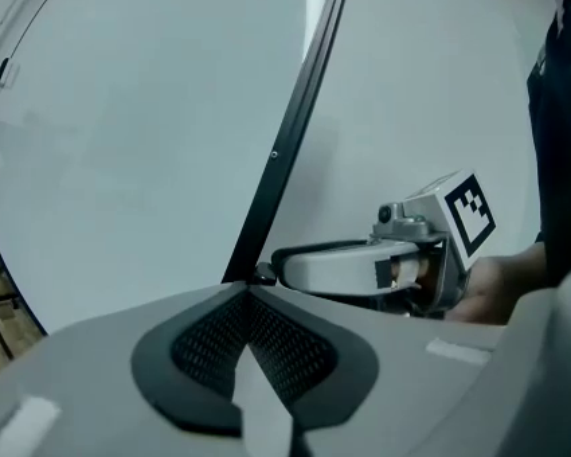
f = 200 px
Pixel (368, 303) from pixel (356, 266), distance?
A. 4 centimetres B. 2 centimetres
A. 4 centimetres
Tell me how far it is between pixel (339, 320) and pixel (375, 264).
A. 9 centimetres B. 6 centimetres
A. 9 centimetres
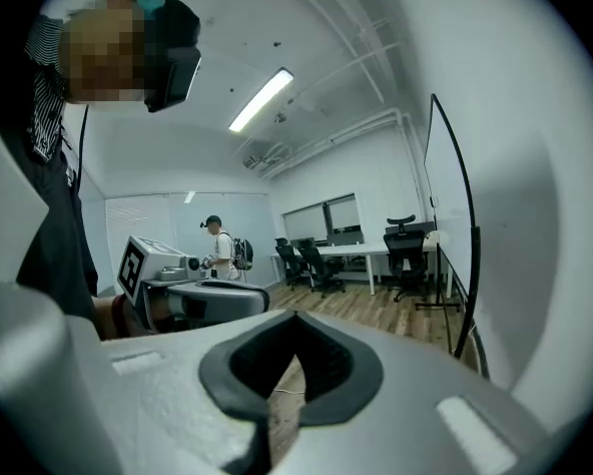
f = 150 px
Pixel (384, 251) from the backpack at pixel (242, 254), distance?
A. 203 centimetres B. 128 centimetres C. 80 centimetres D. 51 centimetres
A. 203 centimetres
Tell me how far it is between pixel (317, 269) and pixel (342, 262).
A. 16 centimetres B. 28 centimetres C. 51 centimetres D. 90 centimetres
C. 51 centimetres
